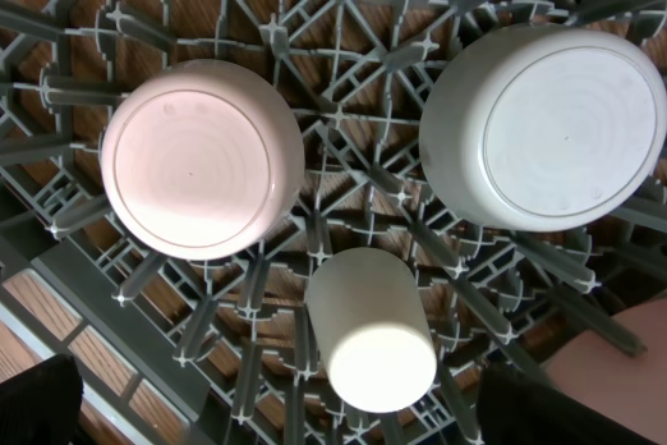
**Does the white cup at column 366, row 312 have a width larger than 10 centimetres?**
no

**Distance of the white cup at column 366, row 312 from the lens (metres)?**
roughly 0.216 metres

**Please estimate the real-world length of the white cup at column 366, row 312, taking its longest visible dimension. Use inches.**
roughly 3.9 inches

